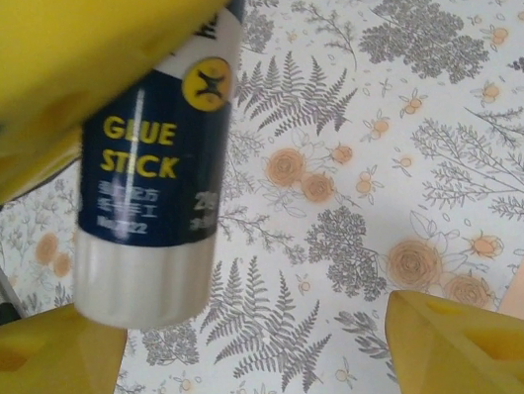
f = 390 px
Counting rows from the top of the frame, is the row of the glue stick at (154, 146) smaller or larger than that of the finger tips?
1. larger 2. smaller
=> 2.
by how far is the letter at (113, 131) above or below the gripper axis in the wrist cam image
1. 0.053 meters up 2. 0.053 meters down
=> 1.
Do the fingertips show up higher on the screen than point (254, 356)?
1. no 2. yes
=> 2.
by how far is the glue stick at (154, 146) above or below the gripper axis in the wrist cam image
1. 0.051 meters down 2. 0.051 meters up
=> 2.
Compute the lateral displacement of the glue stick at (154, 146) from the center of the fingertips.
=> 0.015 meters left
